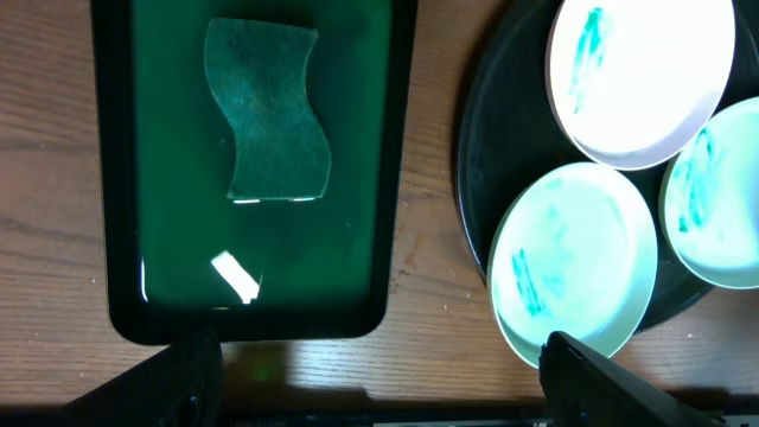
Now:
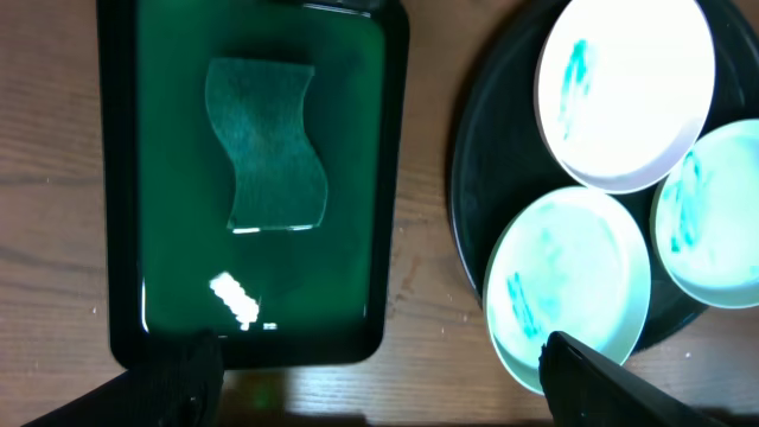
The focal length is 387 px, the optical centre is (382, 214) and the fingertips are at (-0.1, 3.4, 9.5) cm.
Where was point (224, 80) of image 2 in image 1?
[224, 41]
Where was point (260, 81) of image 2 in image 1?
[261, 43]
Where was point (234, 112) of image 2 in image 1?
[234, 76]
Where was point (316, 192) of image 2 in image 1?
[318, 163]
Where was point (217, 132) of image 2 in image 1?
[216, 97]
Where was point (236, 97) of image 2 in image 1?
[236, 61]
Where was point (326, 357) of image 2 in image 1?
[327, 332]
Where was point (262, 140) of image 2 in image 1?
[263, 107]
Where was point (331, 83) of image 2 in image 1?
[335, 49]
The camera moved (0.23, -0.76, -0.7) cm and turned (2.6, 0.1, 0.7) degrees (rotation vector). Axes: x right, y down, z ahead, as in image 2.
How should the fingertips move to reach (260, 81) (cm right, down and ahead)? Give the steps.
Match in image 1: (261, 43)
Lens distortion: small
Corrected for the turn = (261, 43) rotated by (-2.6, -0.1, -0.7) degrees = (261, 65)
Disparity in y = 65 - 81 = -16 px
Pixels from centre = 65 - 214 = -149 px
Depth = (focal length · move down - pixels from centre · move ahead) / disparity = (387 · (-0.76) - (-149) · (-0.7)) / (-16) = (-294.12 - 104.3) / (-16) = -398.42 / (-16) = 24.9 cm
Right of the camera = (x - centre x) · depth / focal length = (260 - 382) · 24.9 / 387 = -7.8 cm
Down from the camera = (y - centre y) · depth / focal length = (81 - 214) · 24.9 / 387 = -8.6 cm
From the fingertips = (right, down, depth) - fingertips = (-7.8, -8.6, 24.9) - (-0.1, 3.4, 9.5) = (-7.7, -12.0, 15.4) cm
Would the fingertips close on that exact spot? no
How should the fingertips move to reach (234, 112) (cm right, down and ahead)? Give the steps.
Match in image 1: (234, 76)
Lens distortion: small
Corrected for the turn = (234, 76) rotated by (-2.6, -0.1, -0.7) degrees = (234, 97)
Disparity in y = 97 - 112 = -15 px
Pixels from centre = 97 - 214 = -117 px
Depth = (focal length · move down - pixels from centre · move ahead) / disparity = (387 · (-0.76) - (-117) · (-0.7)) / (-15) = (-294.12 - 81.9) / (-15) = -376.02 / (-15) = 25.1 cm
Right of the camera = (x - centre x) · depth / focal length = (234 - 382) · 25.1 / 387 = -9.6 cm
Down from the camera = (y - centre y) · depth / focal length = (112 - 214) · 25.1 / 387 = -6.6 cm
From the fingertips = (right, down, depth) - fingertips = (-9.6, -6.6, 25.1) - (-0.1, 3.4, 9.5) = (-9.5, -10.0, 15.6) cm
Would the fingertips close on that exact spot? no
